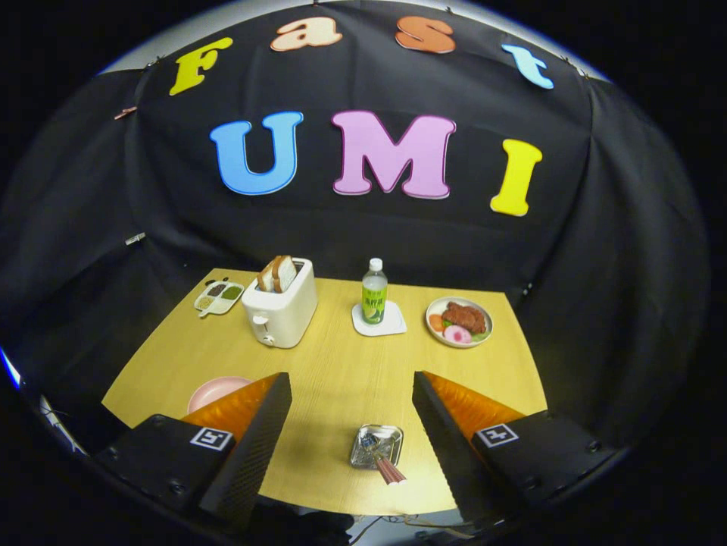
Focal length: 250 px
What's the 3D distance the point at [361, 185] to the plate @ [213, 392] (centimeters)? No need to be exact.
about 74 cm
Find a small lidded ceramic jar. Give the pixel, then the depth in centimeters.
I don't see a small lidded ceramic jar.
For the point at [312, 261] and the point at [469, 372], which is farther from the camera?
the point at [312, 261]
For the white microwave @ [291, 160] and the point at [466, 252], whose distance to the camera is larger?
I can't answer that: there isn't a white microwave in the photo.
